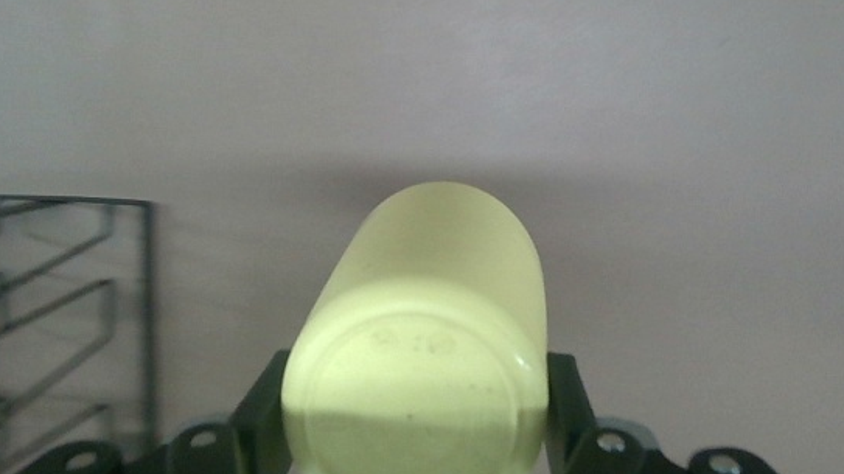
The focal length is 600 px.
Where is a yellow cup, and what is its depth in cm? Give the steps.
Location: (414, 384)
Edge pixels: (291, 357), (544, 357)
Span in the image = 544 − 291 = 253 px
Real span ≈ 5.1 cm
Depth = focal length × real span ÷ span in the image = 600 × 5.1 ÷ 253 = 12.1 cm
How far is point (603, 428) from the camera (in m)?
0.118
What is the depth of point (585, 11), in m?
0.382
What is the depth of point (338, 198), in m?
0.398
